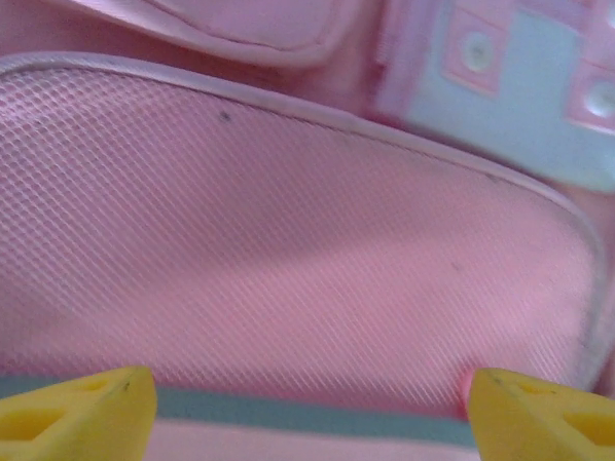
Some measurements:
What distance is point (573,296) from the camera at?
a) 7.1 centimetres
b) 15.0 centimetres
b

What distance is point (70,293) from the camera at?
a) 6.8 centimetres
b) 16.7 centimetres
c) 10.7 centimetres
c

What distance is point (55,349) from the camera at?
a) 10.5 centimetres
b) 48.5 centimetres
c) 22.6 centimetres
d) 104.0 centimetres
a

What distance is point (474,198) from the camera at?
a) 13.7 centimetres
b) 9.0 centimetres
a

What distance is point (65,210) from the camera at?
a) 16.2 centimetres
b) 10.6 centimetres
b

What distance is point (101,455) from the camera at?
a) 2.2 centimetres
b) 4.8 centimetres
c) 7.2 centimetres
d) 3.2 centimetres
c

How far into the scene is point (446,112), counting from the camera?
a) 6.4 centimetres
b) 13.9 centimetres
b

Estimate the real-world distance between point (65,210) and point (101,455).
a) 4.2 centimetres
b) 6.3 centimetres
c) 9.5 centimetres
b

